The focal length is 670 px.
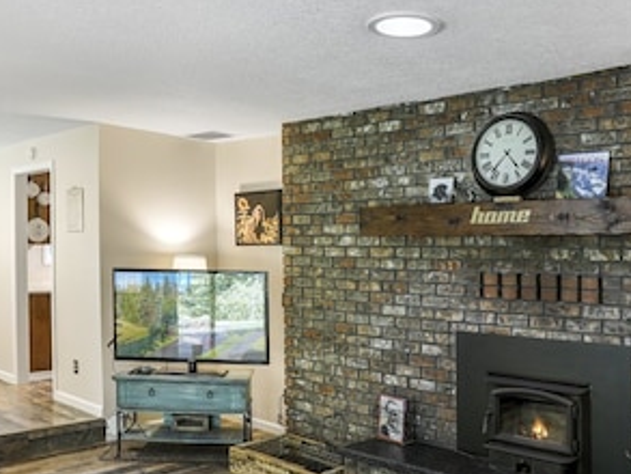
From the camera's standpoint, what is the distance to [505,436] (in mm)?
3602

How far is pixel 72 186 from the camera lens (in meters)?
5.40

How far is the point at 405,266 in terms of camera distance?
13.6ft

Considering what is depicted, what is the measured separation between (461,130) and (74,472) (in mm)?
3323

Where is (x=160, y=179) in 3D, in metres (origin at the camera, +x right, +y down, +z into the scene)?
(-1.25, -0.46, 5.50)

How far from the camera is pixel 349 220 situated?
14.6ft

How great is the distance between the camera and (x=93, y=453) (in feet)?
16.1

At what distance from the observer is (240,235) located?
220 inches

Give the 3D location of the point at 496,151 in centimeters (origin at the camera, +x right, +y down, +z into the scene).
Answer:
(99, -46, 364)

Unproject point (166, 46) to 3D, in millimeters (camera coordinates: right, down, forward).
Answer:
(-657, -847, 3030)

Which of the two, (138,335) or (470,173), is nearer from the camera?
(470,173)

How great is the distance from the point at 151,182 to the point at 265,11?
312cm

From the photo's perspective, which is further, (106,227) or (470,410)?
(106,227)

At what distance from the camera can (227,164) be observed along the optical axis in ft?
18.9

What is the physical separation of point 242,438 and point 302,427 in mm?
467

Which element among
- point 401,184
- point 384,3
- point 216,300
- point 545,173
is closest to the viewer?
point 384,3

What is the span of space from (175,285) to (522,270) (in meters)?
2.57

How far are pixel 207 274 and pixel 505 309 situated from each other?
2260 millimetres

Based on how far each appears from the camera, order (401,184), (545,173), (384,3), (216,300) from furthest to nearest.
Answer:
(216,300), (401,184), (545,173), (384,3)

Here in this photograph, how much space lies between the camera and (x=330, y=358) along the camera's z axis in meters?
4.57

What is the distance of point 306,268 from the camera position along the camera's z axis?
474cm

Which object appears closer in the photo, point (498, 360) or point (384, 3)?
point (384, 3)

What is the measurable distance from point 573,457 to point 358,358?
1509mm
